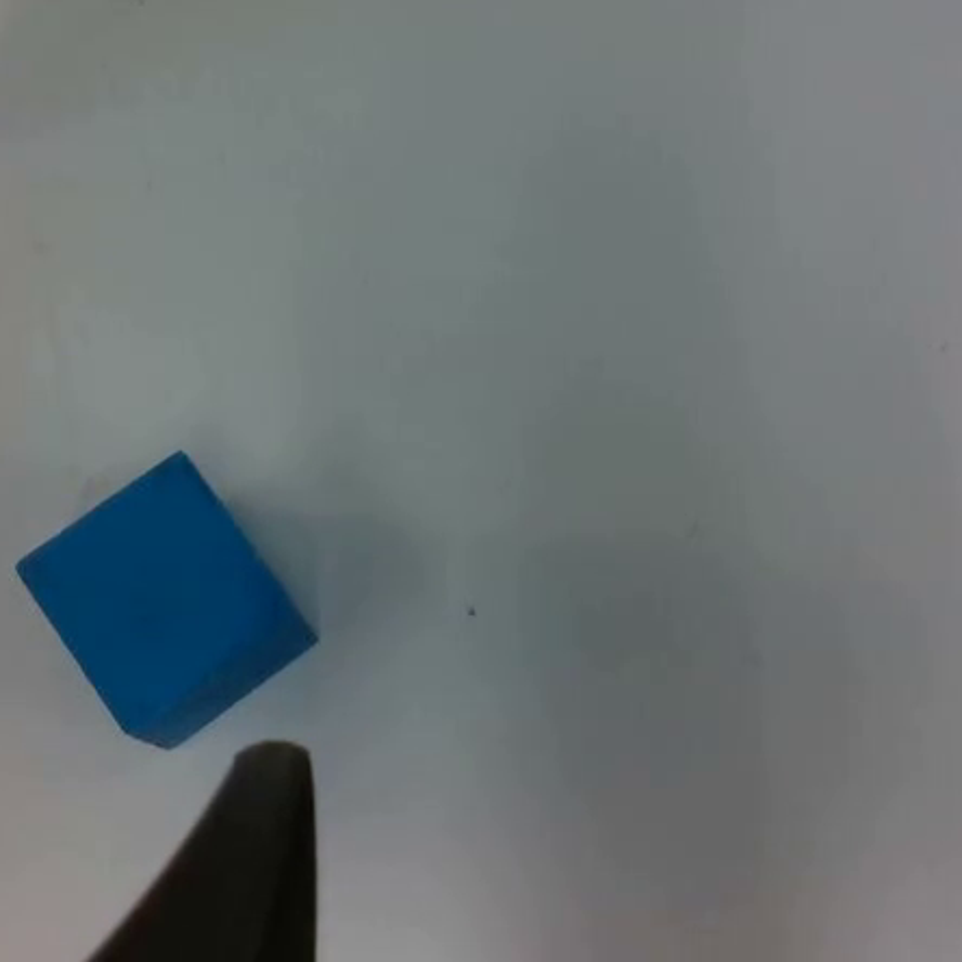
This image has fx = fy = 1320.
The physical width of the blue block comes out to 1.9 inches.
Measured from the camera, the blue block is 12.1 inches away.
